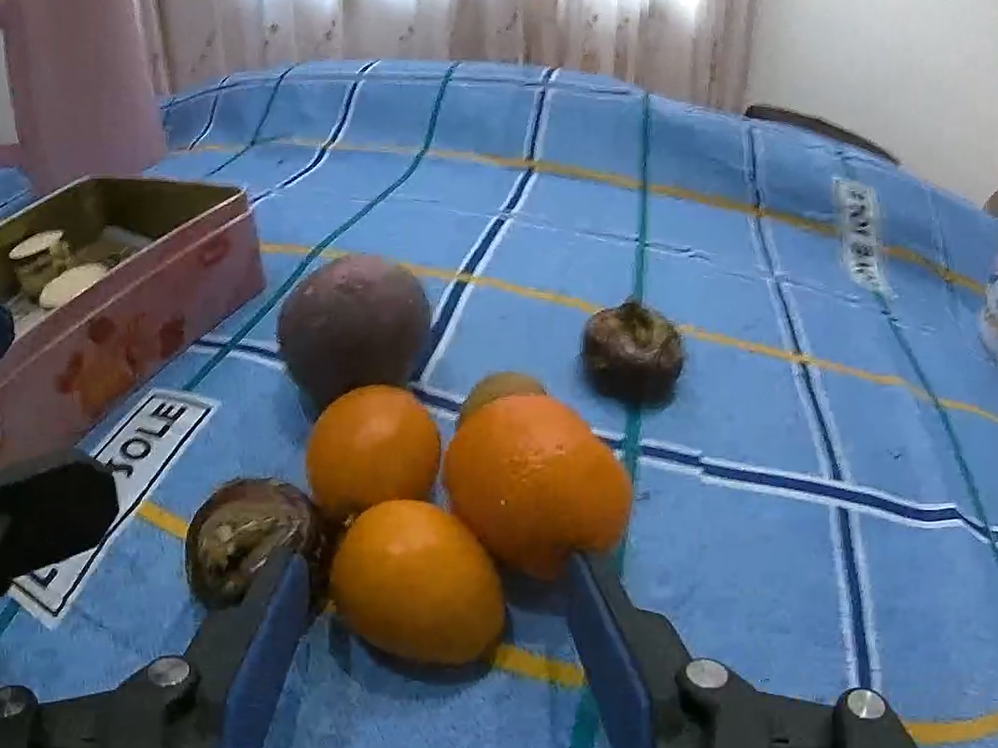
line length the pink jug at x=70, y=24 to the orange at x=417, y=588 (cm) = 50
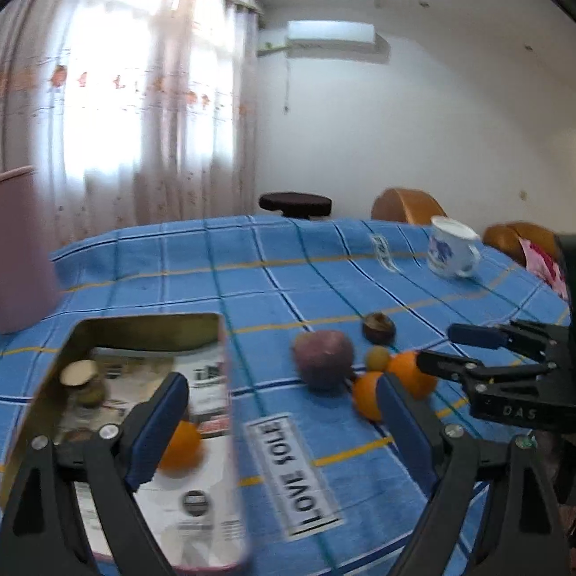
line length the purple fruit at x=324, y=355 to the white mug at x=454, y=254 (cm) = 39
